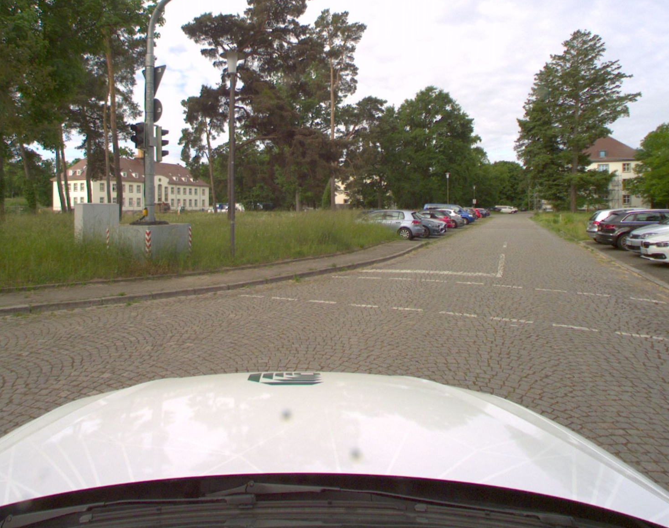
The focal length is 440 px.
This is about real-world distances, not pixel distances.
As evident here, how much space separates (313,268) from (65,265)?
5.59 meters

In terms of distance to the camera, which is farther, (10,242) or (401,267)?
(401,267)

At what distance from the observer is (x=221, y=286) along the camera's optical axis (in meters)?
8.81

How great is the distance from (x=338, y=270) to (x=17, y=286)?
7.17m

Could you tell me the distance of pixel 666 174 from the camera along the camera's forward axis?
21079 millimetres

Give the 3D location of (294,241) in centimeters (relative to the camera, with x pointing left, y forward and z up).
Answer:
(128, 1307, 69)

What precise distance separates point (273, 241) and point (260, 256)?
1.47 m

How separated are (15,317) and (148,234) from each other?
341cm

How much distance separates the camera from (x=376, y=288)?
8884mm

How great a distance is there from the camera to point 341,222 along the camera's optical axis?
52.8 ft

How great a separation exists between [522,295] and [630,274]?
5.49 metres

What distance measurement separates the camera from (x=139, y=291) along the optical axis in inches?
313

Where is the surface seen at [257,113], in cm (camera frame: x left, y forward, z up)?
(401, 2146, 755)

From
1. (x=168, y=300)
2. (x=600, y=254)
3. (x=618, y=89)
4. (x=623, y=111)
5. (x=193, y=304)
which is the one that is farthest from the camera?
(x=618, y=89)

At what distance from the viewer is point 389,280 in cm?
979

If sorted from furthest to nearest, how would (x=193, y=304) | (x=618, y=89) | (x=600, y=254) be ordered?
1. (x=618, y=89)
2. (x=600, y=254)
3. (x=193, y=304)

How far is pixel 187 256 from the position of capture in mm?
10285

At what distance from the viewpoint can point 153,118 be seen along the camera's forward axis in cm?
991

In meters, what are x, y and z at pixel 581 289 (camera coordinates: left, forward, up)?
(-4.51, 9.12, -0.40)

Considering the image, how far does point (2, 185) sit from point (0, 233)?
1085 cm

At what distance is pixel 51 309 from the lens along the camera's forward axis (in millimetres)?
6825

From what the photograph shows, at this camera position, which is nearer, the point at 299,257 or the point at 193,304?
the point at 193,304

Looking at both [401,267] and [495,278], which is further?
[401,267]
